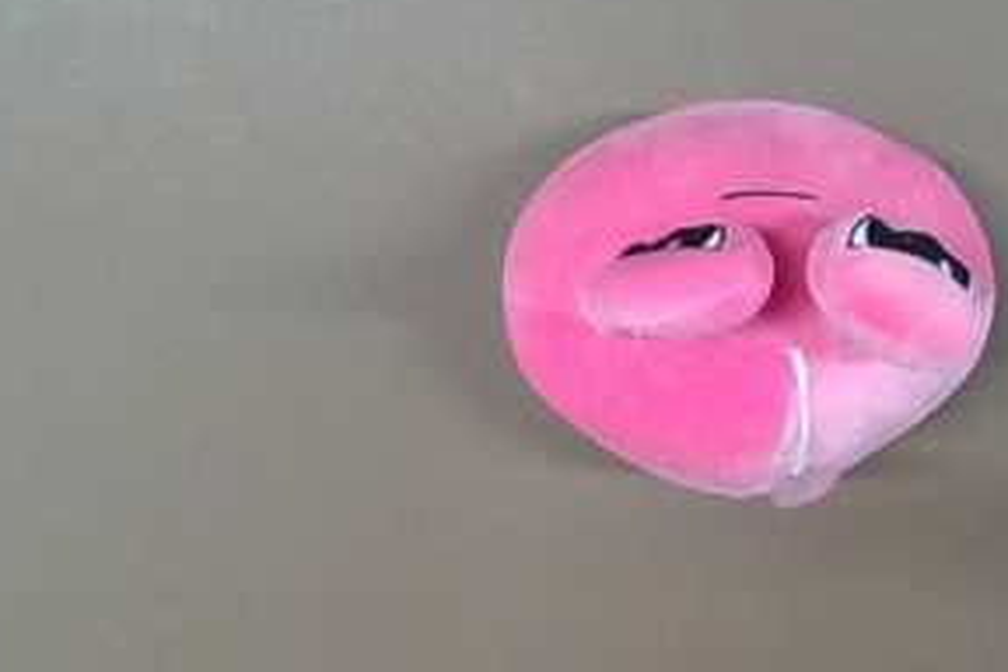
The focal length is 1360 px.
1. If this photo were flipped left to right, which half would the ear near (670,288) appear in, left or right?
left
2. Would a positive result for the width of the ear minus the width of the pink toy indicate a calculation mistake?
yes
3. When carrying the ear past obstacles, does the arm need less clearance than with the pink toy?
yes
